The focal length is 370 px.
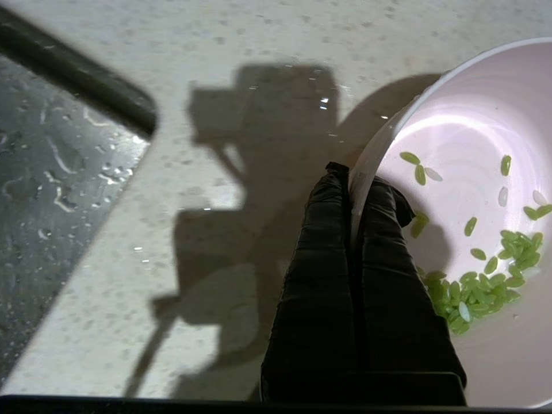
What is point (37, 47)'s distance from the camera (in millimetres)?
179

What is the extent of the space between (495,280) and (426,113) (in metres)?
0.083

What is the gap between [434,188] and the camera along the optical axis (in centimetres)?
16.4

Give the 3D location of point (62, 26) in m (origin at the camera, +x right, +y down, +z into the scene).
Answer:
(-0.096, -0.082, 0.179)

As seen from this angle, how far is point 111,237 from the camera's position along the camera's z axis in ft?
0.599

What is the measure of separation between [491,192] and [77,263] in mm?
195

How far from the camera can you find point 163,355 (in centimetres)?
18.5

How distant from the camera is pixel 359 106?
0.189 meters

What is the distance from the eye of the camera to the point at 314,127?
188mm

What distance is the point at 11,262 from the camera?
18.1cm

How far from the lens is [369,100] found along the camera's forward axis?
0.620 ft

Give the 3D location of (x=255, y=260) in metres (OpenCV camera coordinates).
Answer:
(-0.010, 0.027, 0.188)

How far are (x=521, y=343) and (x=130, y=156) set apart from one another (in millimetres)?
193

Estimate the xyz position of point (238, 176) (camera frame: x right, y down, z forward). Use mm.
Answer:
(-18, -15, 186)

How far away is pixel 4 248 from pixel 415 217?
18.7 centimetres

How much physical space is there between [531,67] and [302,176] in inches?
4.16

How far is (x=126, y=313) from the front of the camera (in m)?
0.184

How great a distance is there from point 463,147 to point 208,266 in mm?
131
